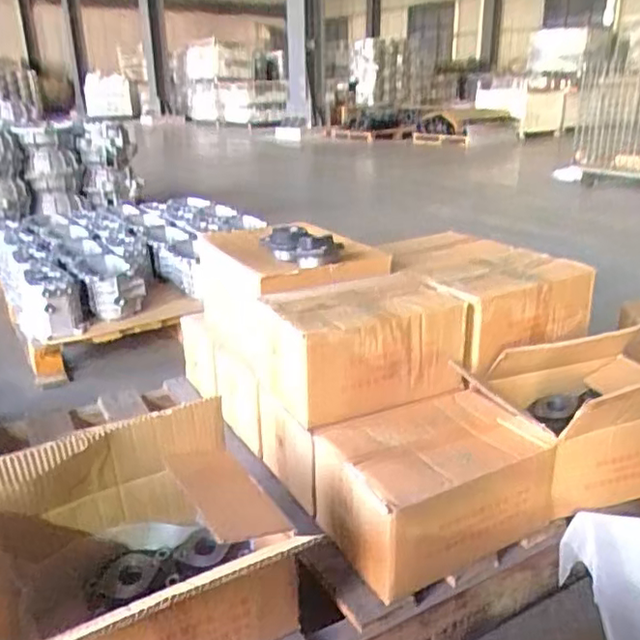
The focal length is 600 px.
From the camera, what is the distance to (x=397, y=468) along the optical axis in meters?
0.880

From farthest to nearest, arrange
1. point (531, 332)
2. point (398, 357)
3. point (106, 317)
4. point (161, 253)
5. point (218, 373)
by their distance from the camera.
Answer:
point (161, 253)
point (106, 317)
point (218, 373)
point (531, 332)
point (398, 357)

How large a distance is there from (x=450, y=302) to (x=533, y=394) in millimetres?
320

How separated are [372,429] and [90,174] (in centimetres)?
191.9

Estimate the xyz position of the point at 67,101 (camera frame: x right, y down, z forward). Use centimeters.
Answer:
(-98.9, -85.3, 236.4)

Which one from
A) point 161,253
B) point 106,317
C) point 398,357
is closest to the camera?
point 398,357

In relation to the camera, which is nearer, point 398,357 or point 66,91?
point 398,357

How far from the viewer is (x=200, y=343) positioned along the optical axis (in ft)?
4.815

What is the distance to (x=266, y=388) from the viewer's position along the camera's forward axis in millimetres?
1080

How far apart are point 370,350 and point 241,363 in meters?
0.479

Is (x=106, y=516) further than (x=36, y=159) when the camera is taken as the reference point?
No

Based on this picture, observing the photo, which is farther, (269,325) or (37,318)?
(37,318)

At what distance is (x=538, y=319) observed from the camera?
1.124 metres

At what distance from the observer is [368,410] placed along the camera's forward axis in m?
1.015

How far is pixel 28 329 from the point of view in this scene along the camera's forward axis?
1982 mm

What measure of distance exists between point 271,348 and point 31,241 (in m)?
1.598

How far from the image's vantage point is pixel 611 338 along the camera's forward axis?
1.084m

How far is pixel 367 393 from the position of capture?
3.288 feet

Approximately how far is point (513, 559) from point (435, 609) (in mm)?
161

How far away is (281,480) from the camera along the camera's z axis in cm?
114.3

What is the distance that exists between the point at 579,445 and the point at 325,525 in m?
0.417

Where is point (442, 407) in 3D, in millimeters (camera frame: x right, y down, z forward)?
(210, 150, 1036)

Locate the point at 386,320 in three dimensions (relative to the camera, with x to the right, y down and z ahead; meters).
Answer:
(0.105, 0.001, 0.961)
